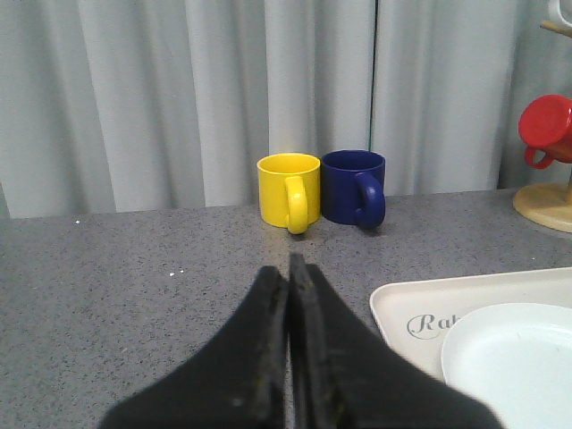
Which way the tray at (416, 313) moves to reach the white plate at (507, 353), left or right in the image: right.
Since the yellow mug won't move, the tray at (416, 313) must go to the left in the image to meet it.
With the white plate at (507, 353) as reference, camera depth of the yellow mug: farther.
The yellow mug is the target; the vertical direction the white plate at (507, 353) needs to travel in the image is up.
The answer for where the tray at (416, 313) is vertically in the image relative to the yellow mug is down.
